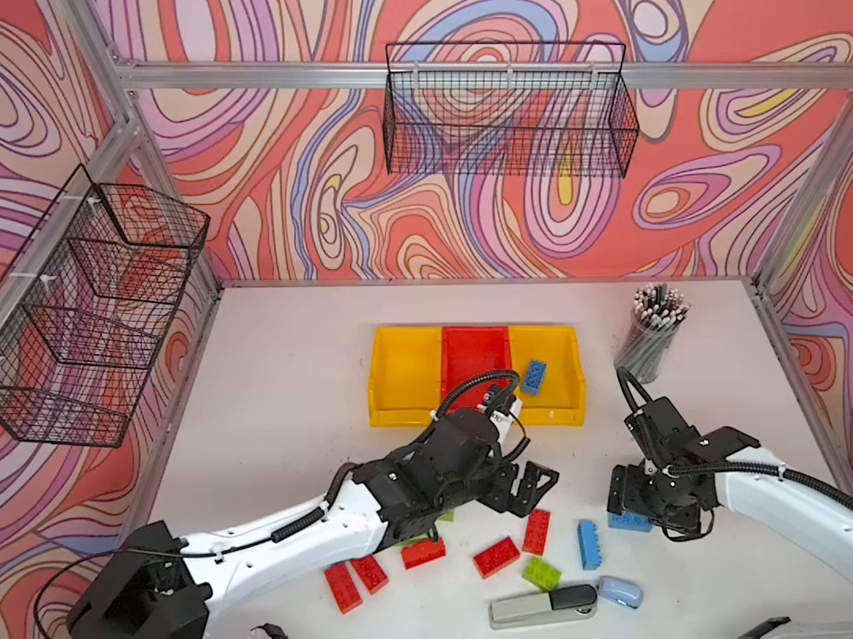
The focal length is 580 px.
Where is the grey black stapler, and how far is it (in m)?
(556, 603), 0.775 m
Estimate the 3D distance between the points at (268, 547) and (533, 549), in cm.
49.4
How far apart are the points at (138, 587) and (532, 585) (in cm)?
53.9
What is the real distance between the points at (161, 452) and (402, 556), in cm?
50.6
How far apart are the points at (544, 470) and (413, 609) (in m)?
0.288
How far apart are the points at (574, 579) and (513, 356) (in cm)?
37.6
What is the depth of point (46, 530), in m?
0.778
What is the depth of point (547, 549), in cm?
87.2
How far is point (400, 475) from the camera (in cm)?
60.3
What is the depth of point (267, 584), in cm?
49.1
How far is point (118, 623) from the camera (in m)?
0.442
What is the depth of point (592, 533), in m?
0.873
